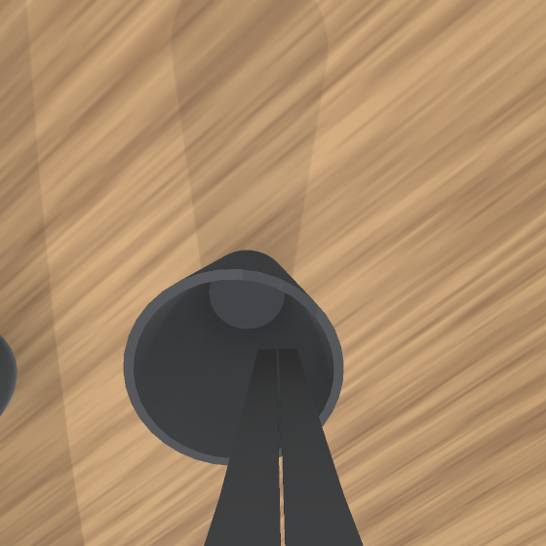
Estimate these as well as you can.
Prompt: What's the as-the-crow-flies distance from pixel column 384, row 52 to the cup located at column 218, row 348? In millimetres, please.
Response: approx. 159 mm

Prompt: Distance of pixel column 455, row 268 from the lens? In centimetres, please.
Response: approx. 18.0 cm

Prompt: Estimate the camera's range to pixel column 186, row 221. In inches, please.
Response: approx. 6.7 in

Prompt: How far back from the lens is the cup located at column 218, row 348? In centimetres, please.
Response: approx. 15.7 cm

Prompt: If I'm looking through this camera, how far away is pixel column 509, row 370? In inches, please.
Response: approx. 7.8 in

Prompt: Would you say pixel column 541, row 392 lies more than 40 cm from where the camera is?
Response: nope

